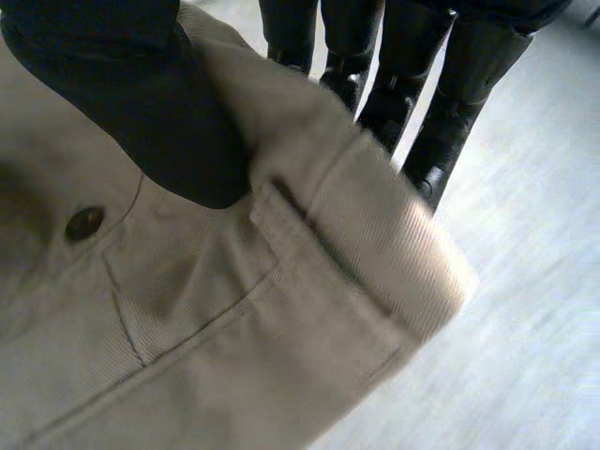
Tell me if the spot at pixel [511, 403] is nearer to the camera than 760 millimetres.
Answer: yep
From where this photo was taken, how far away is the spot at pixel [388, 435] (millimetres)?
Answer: It's 516 millimetres away.
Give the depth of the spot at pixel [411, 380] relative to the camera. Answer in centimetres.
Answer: I'd say 55.4 centimetres.
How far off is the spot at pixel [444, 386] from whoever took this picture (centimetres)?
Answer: Close to 55.5 centimetres.
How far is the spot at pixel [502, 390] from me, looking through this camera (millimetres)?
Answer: Roughly 563 millimetres from the viewpoint.
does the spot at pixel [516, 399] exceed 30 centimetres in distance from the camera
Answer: yep
